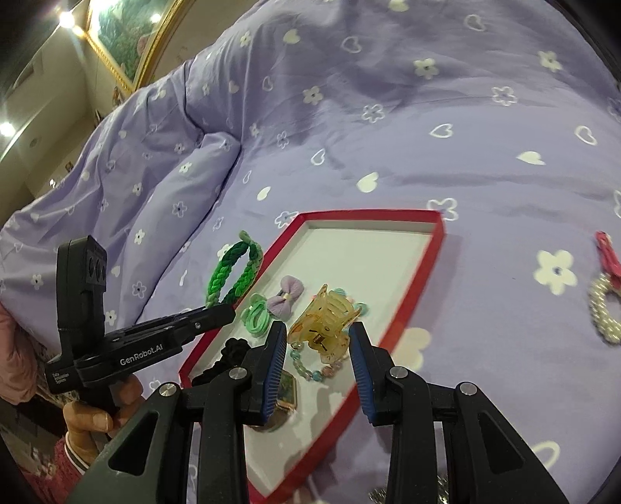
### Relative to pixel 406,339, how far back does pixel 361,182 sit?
182 millimetres

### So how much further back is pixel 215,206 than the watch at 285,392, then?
461 millimetres

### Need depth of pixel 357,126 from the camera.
381 millimetres

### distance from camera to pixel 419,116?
310 millimetres

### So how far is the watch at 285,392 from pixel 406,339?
106 millimetres

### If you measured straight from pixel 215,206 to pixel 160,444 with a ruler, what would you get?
684 millimetres

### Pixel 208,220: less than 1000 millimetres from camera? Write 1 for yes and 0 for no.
1

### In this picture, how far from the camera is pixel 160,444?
41 millimetres

